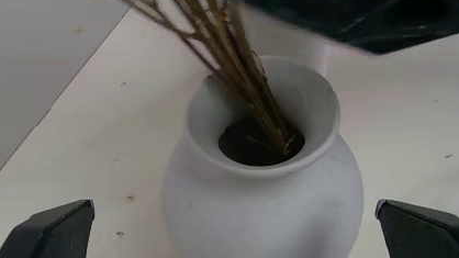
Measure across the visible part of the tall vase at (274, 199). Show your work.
True span: about 6.5 cm
Endpoints: (168, 232), (359, 174)
Apparent span = sqrt((359 - 168)^2 + (232 - 174)^2) = 200 px
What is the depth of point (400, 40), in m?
0.085
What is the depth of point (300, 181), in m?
0.121
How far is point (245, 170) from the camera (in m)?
0.115
